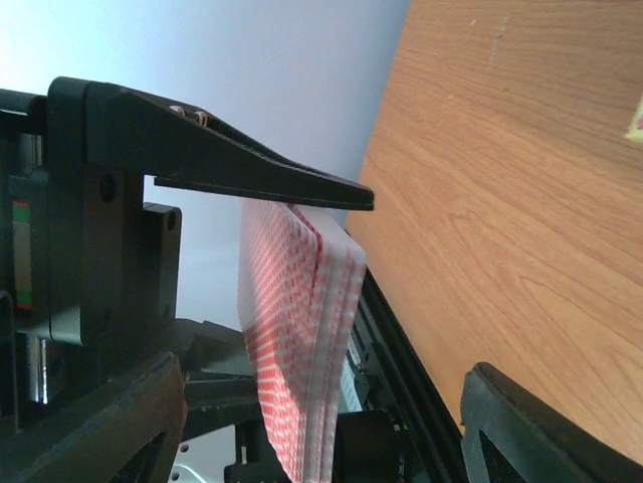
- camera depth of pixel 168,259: 15 centimeters
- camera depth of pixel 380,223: 43 centimeters
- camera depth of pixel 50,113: 9 centimeters
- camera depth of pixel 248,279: 15 centimeters
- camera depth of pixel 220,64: 43 centimeters
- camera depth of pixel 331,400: 9 centimeters
